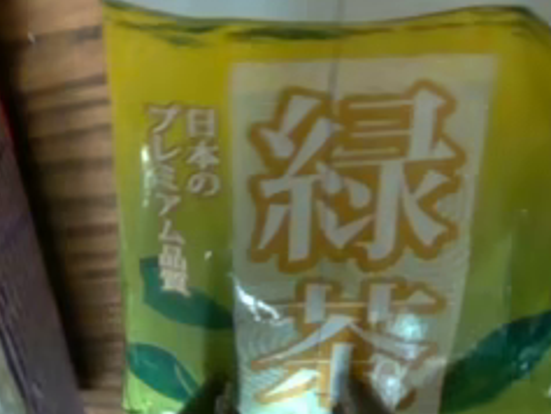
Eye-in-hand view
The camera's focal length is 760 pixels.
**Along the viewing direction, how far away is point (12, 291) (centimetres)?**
approximately 12.0 cm

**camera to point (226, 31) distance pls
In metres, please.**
approximately 0.070 m

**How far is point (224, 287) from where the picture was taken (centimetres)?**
approximately 8.5 cm

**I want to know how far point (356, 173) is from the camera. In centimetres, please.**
approximately 7.7 cm

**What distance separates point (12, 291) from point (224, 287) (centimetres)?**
approximately 5.0 cm

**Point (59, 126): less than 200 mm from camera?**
yes

